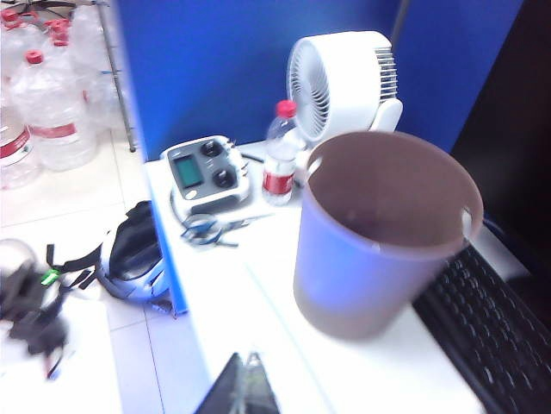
If I drew a straight line from the trash can @ (387, 197) to the white fan @ (341, 73), how long would it be in centimeters? Format: JSON

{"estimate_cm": 25.3}

40cm: is the trash can wider than that? Format: JSON

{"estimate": false}

Give me a length estimate for the trash can. In centimeters, please. Format: JSON

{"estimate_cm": 27.6}

